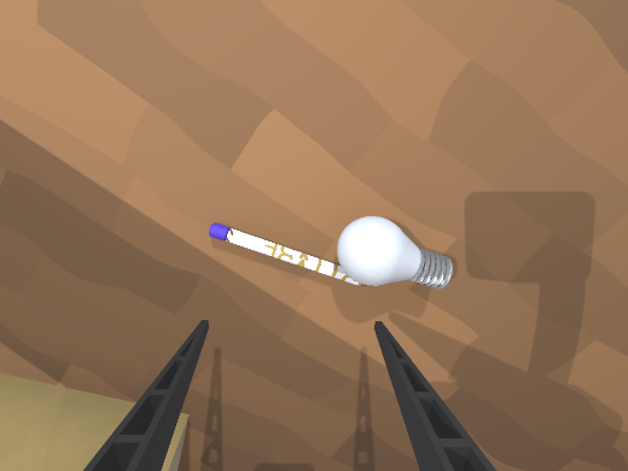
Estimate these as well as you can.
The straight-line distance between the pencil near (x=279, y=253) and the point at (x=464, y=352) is 0.130 m.
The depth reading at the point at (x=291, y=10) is 0.126 m.
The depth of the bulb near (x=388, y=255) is 0.134 m.
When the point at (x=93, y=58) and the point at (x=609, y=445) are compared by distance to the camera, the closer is the point at (x=93, y=58).
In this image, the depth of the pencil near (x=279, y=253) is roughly 0.158 m.
